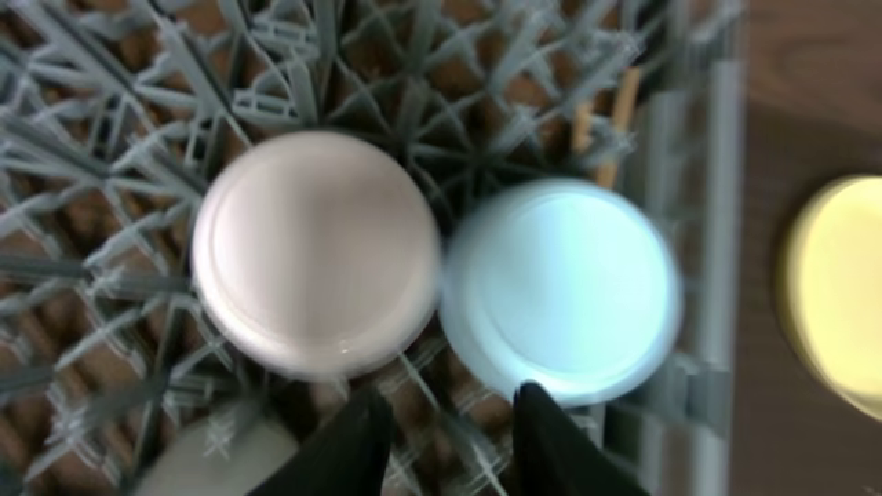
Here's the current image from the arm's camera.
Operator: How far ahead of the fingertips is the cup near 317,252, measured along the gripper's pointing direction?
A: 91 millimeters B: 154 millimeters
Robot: A
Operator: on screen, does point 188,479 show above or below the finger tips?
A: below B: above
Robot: A
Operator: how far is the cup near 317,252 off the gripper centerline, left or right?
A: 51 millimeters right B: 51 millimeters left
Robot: B
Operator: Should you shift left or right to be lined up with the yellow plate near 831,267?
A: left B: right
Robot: B
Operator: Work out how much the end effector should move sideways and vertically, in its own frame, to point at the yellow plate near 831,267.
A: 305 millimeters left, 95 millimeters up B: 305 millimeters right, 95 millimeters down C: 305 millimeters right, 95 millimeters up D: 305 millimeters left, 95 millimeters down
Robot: B
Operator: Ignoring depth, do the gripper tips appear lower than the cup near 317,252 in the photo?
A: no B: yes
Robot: B
